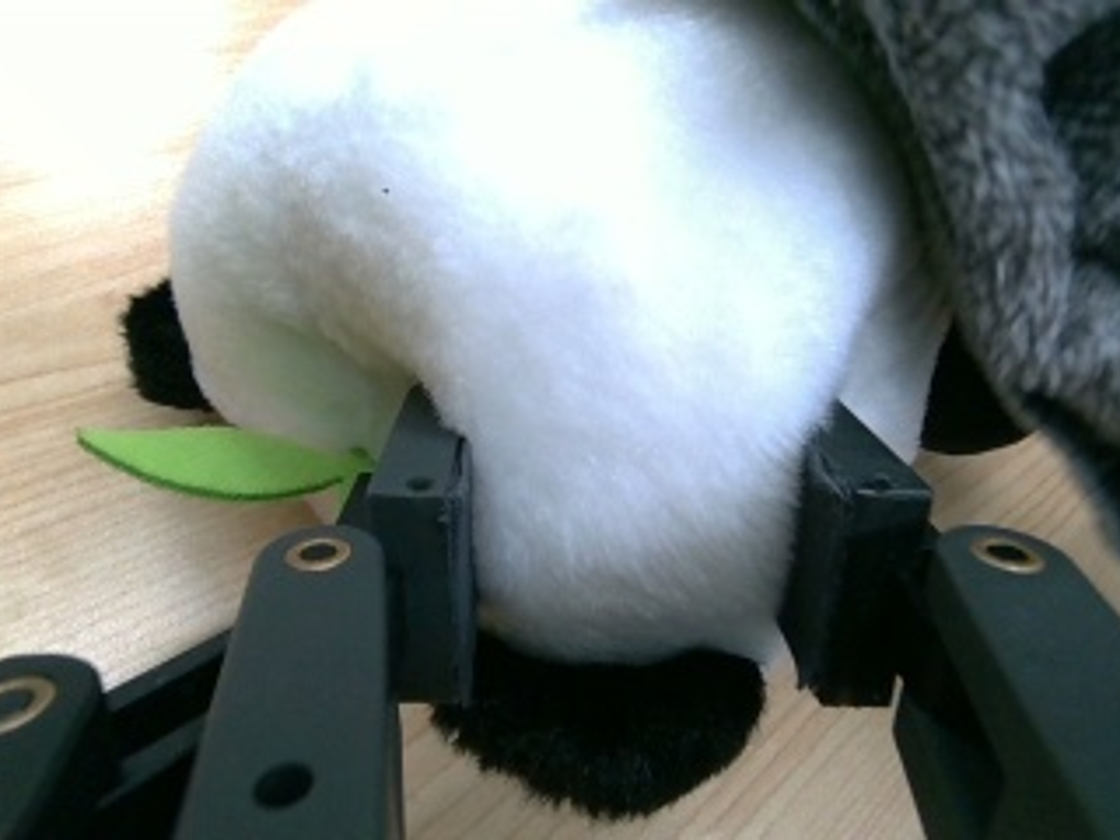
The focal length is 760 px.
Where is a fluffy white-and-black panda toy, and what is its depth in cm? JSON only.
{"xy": [565, 299], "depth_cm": 8.0}
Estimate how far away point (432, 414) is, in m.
0.092
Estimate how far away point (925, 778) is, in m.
0.069
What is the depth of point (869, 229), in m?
0.100
